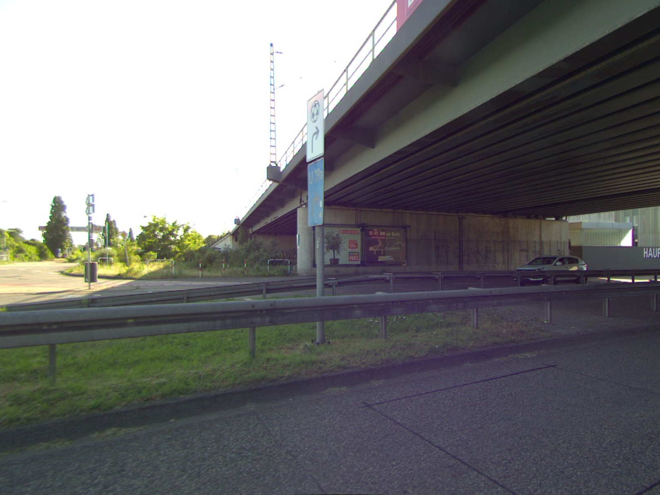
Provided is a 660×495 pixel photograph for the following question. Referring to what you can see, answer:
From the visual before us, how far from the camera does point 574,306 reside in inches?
389

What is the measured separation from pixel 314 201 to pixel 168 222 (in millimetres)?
49915

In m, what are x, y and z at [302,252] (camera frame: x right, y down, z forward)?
(-1.85, 0.30, 27.82)

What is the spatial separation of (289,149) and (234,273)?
21058 mm

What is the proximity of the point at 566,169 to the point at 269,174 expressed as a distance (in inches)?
686

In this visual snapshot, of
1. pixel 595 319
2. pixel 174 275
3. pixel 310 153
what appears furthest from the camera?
pixel 174 275

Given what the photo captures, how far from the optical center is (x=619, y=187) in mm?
23290

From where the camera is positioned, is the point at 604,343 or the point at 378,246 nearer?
the point at 604,343

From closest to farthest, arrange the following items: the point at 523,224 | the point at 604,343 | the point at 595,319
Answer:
the point at 604,343 < the point at 595,319 < the point at 523,224

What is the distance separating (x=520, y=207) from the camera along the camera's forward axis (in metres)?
34.6

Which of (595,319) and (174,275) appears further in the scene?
(174,275)

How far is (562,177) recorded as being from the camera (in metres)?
19.8

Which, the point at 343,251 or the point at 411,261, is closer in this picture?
the point at 343,251

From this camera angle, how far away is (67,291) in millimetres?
14055

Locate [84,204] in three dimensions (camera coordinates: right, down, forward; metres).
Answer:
(-9.50, -1.59, 16.08)

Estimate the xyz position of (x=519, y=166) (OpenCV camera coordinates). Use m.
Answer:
(8.19, -3.35, 17.30)

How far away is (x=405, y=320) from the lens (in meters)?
7.63

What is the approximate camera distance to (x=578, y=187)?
23.5 metres

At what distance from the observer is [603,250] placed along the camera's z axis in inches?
1663

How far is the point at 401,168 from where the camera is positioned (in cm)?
1833

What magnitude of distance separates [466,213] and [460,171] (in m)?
16.0

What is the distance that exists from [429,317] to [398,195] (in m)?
19.1

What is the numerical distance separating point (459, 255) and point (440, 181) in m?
13.7
